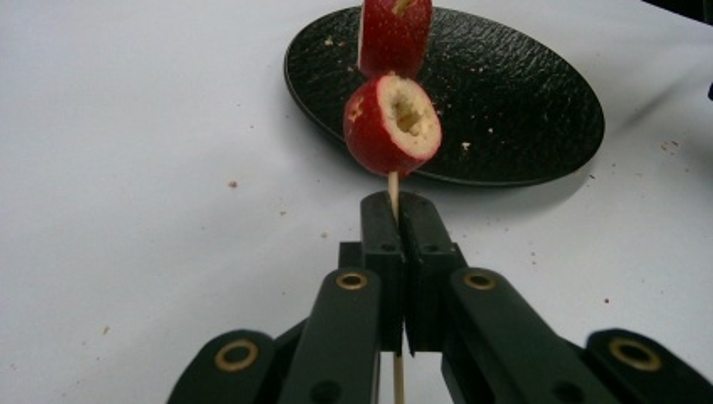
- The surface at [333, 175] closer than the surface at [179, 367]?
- No.
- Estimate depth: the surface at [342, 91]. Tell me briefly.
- Approximately 23.1 centimeters.
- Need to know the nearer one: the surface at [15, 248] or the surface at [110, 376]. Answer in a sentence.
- The surface at [110, 376] sits closer.
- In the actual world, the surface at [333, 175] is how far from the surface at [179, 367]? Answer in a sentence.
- I'd say 11.4 centimeters.
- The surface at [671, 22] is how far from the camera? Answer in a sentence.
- That's 40.8 centimeters.
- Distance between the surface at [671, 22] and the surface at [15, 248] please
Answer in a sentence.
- They're about 60.2 centimeters apart.
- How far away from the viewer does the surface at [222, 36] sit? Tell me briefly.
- About 28.7 centimeters from the camera.
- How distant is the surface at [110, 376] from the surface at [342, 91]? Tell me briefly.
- ~18.4 centimeters
